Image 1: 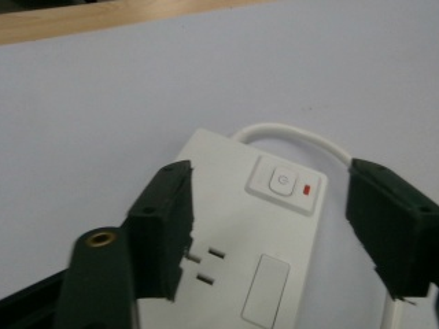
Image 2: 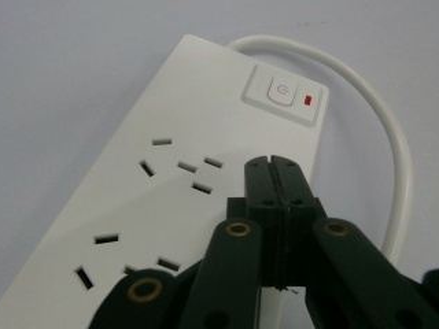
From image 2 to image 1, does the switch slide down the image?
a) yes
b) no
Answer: a
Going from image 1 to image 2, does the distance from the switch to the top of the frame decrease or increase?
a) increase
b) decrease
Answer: b
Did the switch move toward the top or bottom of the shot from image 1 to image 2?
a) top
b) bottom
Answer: a
